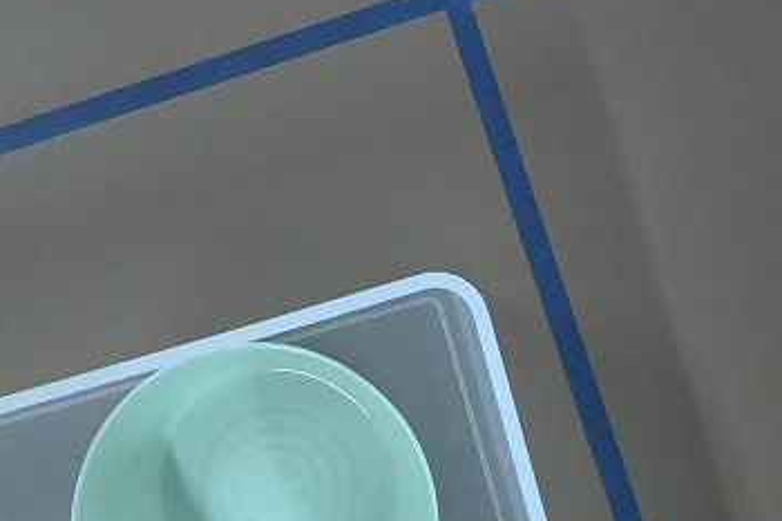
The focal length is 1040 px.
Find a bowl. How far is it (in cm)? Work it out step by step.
Pixel: (255, 497)
Edge pixels: (74, 498), (436, 498)
Span in the image = 436 - 74 = 362 px
Actual span ≈ 12.6 cm
Distance = focal length · actual span / span in the image = 1040 · 12.6 / 362 = 36.2 cm
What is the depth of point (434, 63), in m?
0.392
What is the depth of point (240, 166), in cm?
39.1
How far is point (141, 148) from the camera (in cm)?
39.2
